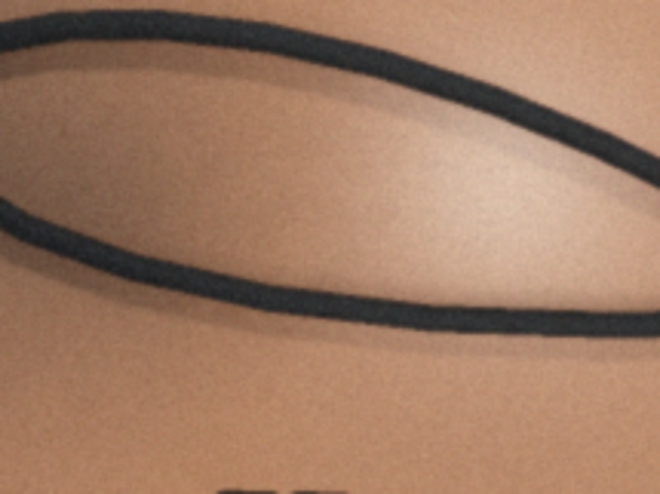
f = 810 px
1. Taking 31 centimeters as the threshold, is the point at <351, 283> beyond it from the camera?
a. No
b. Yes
a.
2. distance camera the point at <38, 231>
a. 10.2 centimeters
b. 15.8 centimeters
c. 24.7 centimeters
b.
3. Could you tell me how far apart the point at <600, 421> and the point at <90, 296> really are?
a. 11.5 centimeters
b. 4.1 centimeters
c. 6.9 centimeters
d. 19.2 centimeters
a.
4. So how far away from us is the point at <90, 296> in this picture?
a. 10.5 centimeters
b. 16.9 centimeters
b.
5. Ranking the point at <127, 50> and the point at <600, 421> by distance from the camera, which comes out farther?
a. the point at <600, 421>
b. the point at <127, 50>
a.
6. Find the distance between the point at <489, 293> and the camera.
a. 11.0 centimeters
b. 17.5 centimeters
b.
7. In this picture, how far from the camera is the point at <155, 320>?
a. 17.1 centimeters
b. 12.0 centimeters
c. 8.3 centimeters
a.
